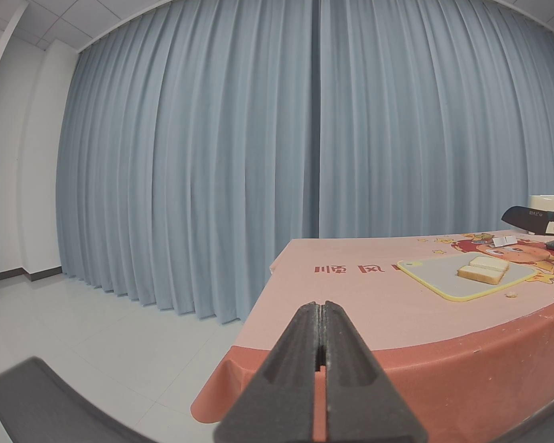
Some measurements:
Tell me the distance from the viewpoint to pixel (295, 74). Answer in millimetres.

Its depth is about 1130 millimetres.

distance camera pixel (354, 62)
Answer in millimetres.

The depth is 1025 millimetres.

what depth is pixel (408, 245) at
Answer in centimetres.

The camera is 56 centimetres from pixel (408, 245).

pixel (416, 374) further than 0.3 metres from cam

No

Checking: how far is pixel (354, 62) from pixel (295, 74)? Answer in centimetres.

They're about 39 centimetres apart.

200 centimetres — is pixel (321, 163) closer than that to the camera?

Yes

